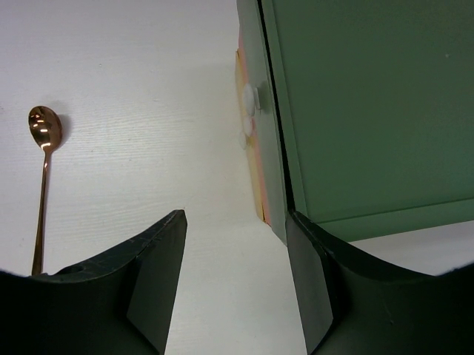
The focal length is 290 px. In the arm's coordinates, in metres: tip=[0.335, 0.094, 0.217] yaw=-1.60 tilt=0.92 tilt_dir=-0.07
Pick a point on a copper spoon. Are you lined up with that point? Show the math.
Copper spoon: at (48, 136)
Where the gripper would land if lowered straight down: (229, 204)
Error right in the picture ≈ -0.215 m
Error up in the picture ≈ 0.083 m
Picture right, in the arm's axes = (cos(yaw), sin(yaw)) = (cos(-1.60), sin(-1.60)) = (-0.029, -1.000)
Picture up, in the arm's axes = (-sin(yaw), cos(yaw)) = (1.000, -0.029)
Move = error right * picture right + error up * picture up = -0.215 * (-0.029, -1.000) + 0.083 * (1.000, -0.029) = (0.089, 0.213) m
New position = tip + move = (0.335, 0.094) + (0.089, 0.213) = (0.424, 0.307) m
Length of the move = sqrt(0.089^2 + 0.213^2) = 0.231 m
Lined up (within 0.02 m)? 0.231 >= 0.02, so no
